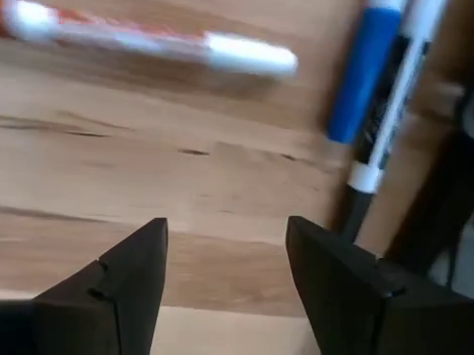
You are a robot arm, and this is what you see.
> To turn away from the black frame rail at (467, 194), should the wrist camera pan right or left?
left
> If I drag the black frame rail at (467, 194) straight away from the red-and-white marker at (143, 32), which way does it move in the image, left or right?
right
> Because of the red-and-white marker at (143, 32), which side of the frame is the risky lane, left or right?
left
